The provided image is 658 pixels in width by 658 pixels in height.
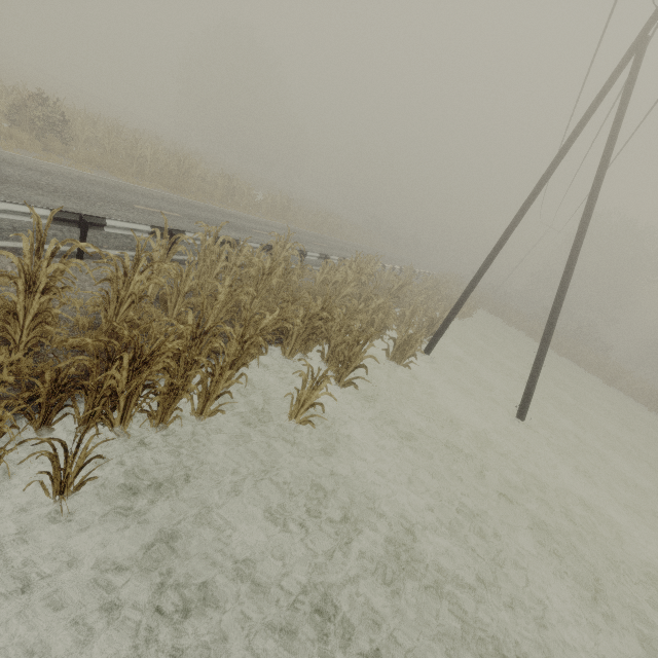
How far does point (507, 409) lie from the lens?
1274 cm

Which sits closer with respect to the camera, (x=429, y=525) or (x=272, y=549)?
(x=272, y=549)

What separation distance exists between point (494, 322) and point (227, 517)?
34906 millimetres

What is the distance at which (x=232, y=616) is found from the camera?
3336mm

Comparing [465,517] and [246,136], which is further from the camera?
[246,136]

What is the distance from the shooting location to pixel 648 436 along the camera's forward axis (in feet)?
65.6

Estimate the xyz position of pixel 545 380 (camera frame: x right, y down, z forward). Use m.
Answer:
(13.78, 3.31, 20.95)

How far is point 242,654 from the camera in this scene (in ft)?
10.2

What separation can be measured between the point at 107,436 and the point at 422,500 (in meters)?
5.27

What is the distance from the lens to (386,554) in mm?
4762

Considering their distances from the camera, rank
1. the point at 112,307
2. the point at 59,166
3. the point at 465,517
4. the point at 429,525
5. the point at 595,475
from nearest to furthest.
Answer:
the point at 112,307 → the point at 429,525 → the point at 465,517 → the point at 595,475 → the point at 59,166

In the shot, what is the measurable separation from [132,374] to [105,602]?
2.19 m

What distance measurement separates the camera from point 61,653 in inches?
104

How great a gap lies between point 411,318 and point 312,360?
6061mm

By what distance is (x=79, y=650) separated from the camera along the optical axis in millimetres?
2688

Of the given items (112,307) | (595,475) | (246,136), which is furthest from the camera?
(246,136)

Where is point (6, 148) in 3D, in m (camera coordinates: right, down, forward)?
(-10.90, -6.10, 11.12)
